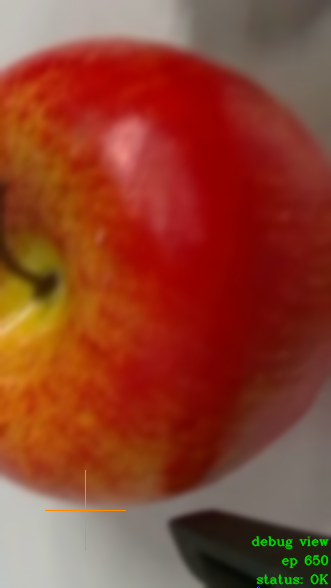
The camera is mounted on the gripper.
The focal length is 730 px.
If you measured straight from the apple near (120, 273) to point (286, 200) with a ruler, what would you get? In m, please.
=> around 0.027 m
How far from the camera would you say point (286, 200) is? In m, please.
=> around 0.107 m
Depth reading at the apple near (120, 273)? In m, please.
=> around 0.102 m
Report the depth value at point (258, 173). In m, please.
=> around 0.105 m
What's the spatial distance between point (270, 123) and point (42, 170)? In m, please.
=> around 0.035 m
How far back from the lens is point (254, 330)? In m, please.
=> around 0.103 m
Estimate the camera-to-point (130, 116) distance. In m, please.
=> around 0.104 m
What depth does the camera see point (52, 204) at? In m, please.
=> around 0.108 m
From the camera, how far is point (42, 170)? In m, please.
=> around 0.110 m
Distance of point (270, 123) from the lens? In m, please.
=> around 0.112 m
